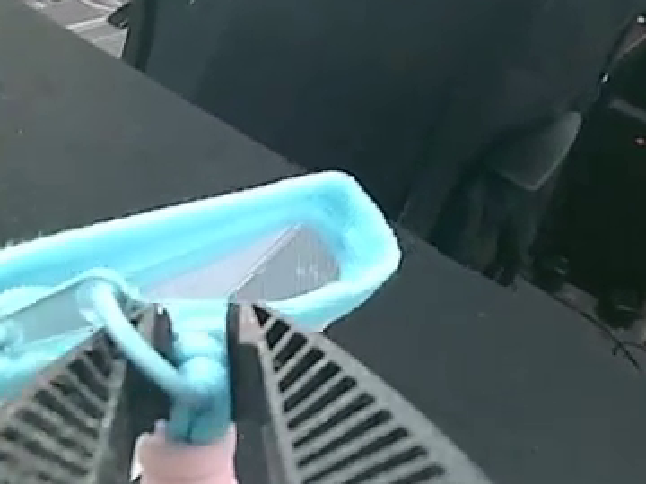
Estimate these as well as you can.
farther of the spot at (621, 370) and the spot at (162, 389) = spot at (621, 370)
camera depth of the spot at (318, 29) (inches) = 29.9
distance from camera to the spot at (406, 171) (inches) = 31.3
estimated depth of the spot at (501, 251) (inches) = 37.2
